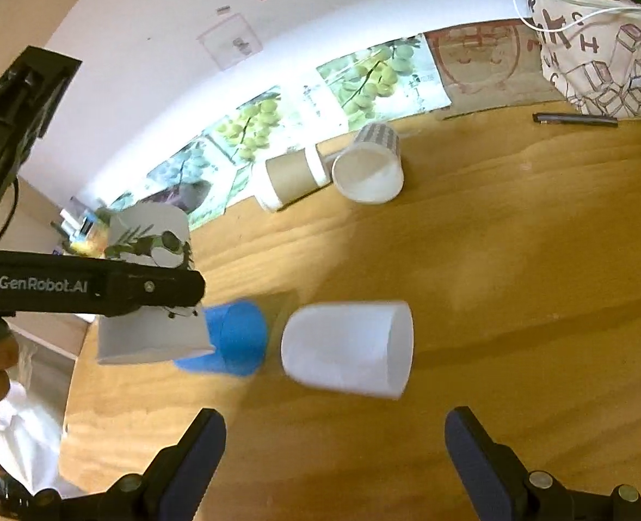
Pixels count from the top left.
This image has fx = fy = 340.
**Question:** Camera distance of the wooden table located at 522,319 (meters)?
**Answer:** Roughly 0.215 m.

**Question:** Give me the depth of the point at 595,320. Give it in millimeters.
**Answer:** 184 mm, roughly.

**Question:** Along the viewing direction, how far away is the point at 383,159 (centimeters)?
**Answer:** 31.4 cm.

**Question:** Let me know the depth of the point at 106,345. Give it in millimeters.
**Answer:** The camera is 136 mm from the point at 106,345.

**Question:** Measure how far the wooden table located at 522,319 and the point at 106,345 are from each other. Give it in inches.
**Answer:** Roughly 10.6 in in a straight line.

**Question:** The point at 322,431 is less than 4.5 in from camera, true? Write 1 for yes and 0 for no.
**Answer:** 0

